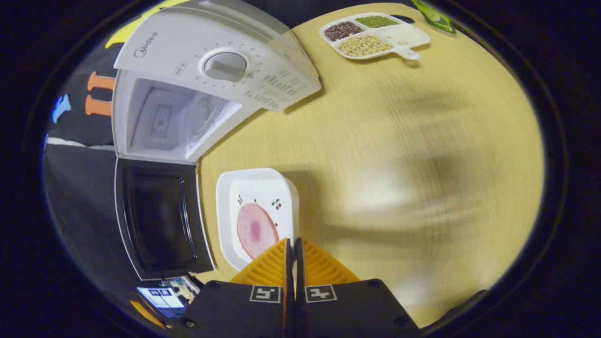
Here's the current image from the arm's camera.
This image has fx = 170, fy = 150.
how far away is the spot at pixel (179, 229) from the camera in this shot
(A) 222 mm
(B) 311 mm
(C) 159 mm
B
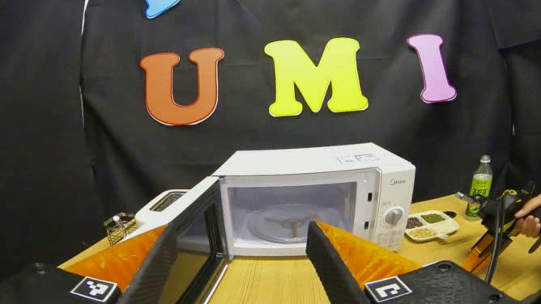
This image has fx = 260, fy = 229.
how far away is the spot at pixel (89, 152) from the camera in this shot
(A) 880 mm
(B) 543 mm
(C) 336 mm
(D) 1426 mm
A
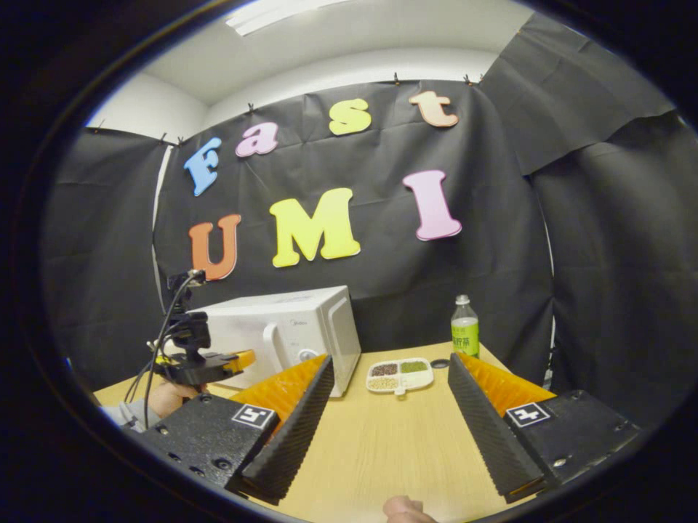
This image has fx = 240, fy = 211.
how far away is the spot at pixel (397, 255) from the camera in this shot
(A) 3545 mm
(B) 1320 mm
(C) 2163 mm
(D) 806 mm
D
